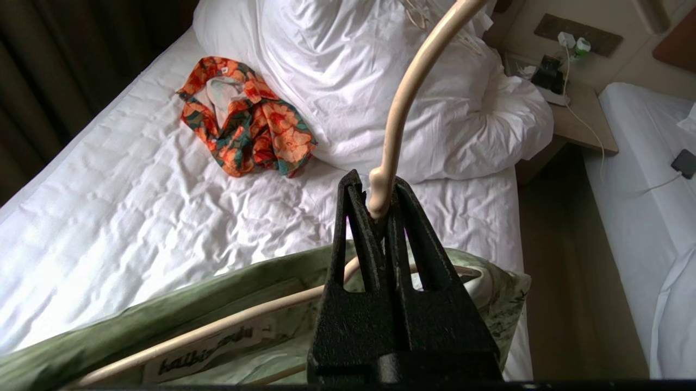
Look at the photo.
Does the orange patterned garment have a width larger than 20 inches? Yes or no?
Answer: no
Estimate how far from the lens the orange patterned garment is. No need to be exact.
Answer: 34 inches from the camera.
